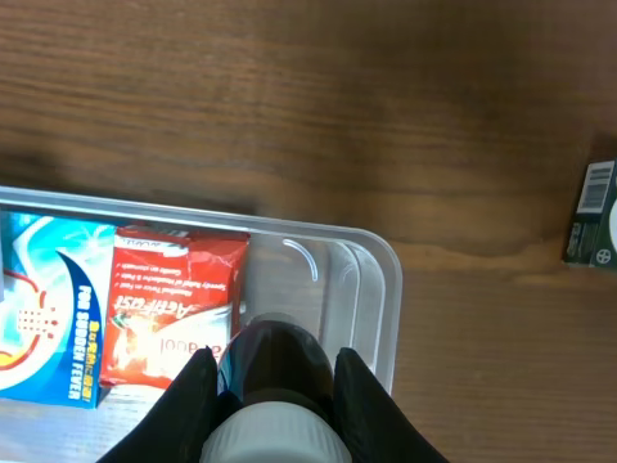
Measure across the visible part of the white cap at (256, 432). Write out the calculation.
Real size ≈ 2.1 cm
Opposite edges: (212, 432), (334, 432)
Size in pixels = 334 - 212 = 122 px
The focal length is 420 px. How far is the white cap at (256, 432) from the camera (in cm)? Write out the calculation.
Distance from the camera = focal length · real size / size in pixels = 420 · 2.1 / 122 = 7.2 cm
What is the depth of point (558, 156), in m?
0.254
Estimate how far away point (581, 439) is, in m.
0.267
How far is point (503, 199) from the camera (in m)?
0.255
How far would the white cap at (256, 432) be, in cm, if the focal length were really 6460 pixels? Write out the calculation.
Distance from the camera = focal length · real size / size in pixels = 6460 · 2.1 / 122 = 111.2 cm
